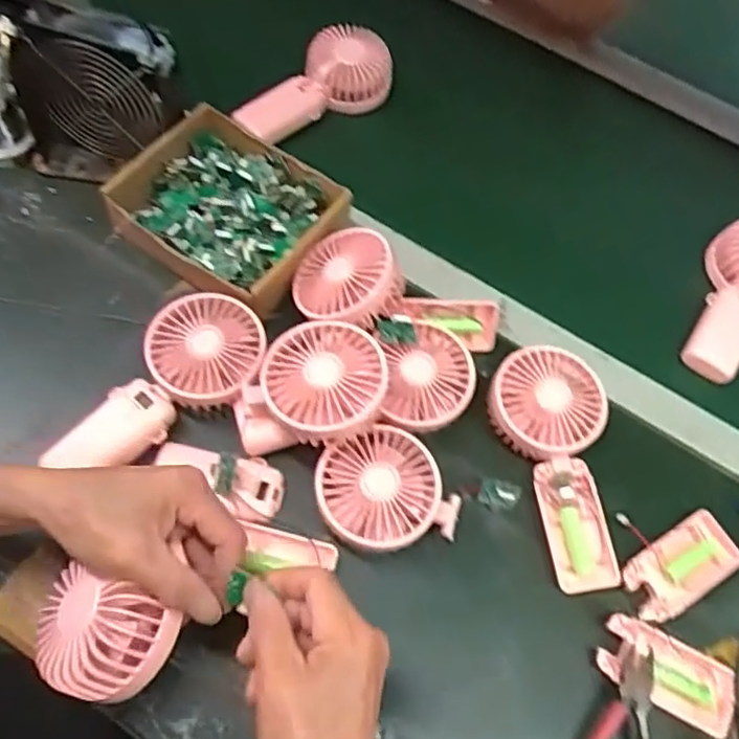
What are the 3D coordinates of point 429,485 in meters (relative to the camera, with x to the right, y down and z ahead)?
(0.043, 0.084, 0.475)

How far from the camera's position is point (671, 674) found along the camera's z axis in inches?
18.12

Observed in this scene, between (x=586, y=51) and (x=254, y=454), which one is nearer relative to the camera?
(x=254, y=454)

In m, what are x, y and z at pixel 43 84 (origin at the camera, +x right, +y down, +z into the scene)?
(-0.274, -0.240, 0.552)

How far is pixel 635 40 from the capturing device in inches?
38.56

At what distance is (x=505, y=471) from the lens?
0.54 meters

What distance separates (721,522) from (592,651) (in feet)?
0.53

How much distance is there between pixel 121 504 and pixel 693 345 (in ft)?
1.59

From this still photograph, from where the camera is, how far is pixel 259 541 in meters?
0.47

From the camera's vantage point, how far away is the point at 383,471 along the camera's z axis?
0.46 metres

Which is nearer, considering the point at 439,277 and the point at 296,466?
the point at 296,466

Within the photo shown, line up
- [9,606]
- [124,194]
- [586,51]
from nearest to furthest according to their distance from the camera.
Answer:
1. [9,606]
2. [124,194]
3. [586,51]

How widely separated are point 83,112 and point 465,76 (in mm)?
416

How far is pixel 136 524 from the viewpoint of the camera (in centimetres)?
36.6

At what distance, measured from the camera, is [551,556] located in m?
0.50

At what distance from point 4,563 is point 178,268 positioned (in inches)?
10.07

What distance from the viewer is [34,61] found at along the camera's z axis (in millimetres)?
532

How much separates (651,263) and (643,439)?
0.34m

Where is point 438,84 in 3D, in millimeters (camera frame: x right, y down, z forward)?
(74, -310, 714)

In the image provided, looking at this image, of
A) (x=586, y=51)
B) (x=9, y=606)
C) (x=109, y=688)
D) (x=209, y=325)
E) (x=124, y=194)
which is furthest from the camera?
(x=586, y=51)

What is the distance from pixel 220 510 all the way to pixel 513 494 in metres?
0.22

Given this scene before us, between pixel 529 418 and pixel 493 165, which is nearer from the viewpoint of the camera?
pixel 529 418

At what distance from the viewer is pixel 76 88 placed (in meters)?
0.55
